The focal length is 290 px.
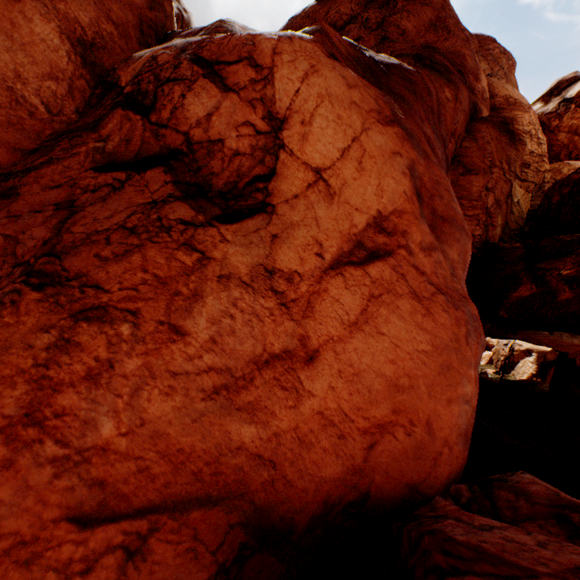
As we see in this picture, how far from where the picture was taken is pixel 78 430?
4.50 meters

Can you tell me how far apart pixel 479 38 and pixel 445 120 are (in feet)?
66.1

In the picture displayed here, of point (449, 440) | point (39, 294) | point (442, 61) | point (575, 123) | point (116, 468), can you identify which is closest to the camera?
point (116, 468)

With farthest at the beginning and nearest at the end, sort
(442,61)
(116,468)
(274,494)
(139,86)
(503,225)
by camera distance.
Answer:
(503,225) > (442,61) > (139,86) > (274,494) > (116,468)

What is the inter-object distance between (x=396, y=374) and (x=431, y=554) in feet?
10.4

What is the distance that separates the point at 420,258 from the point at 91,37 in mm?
12476

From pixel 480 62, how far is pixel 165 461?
3679 cm

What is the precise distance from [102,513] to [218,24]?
1318 centimetres

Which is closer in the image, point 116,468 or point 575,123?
point 116,468

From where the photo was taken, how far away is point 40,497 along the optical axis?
4.02 m

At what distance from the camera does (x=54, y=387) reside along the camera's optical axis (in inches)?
181

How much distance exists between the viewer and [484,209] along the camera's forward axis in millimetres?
20344

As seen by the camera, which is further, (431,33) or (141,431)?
(431,33)

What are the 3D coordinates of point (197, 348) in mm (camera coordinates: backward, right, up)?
(-5426, -1738, -1094)

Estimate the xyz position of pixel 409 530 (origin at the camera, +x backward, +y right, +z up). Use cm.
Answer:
(-552, 227, -458)

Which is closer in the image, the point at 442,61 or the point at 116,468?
the point at 116,468

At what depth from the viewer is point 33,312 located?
4.95 m

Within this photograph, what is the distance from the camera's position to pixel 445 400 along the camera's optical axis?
24.7 feet

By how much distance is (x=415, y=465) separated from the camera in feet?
22.9

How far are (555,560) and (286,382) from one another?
4.68m

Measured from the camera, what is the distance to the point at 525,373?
137ft

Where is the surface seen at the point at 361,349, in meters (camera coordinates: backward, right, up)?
(-6.53, 1.60, -1.34)

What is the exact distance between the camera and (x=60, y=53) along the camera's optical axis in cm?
877
